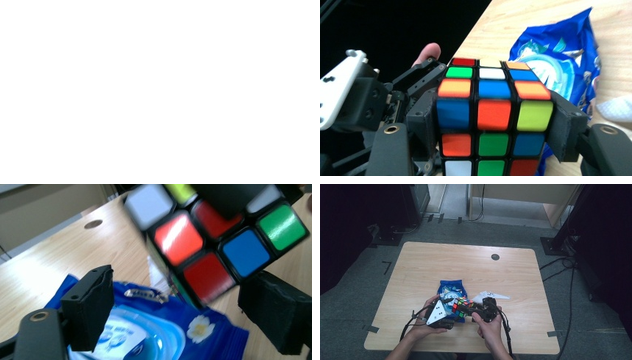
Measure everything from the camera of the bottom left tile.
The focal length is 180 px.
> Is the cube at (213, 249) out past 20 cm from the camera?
no
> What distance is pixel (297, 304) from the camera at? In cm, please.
6.4 cm
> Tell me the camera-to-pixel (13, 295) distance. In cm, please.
27.9 cm
